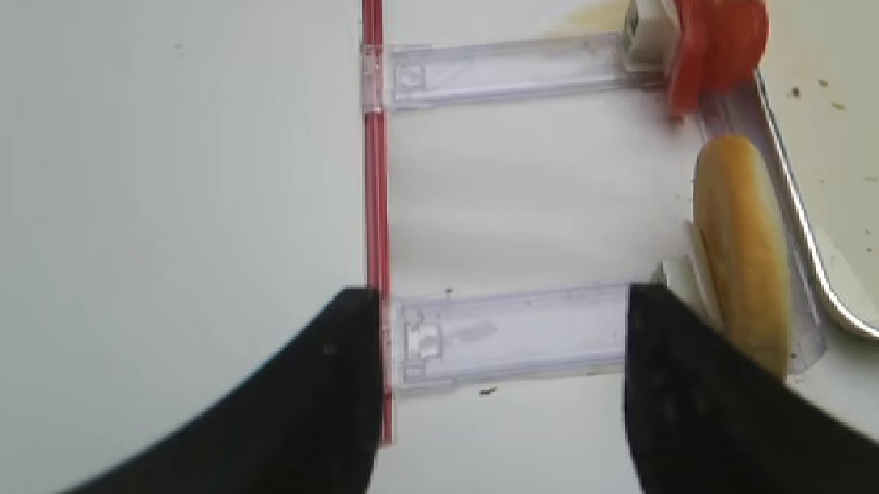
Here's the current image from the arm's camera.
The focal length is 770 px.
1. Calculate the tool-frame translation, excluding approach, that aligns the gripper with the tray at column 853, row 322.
Go 13.9 centimeters right and 9.8 centimeters down.
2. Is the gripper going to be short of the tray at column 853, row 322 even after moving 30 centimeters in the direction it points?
no
